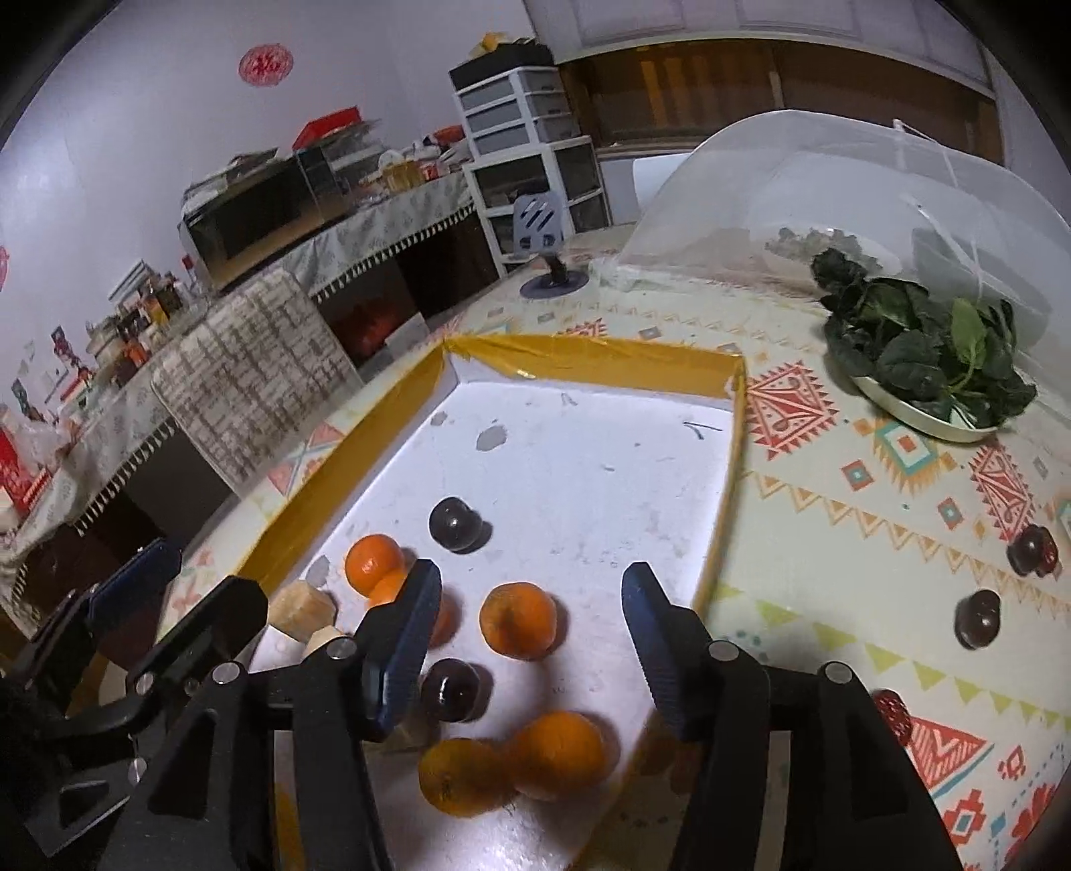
Prompt: For my lab report, what is the width of the orange? (in centimeters) Number only.
Response: 3.2

Prompt: what is distance of the orange to the camera
(in centimeters) Number only.
Response: 15.6

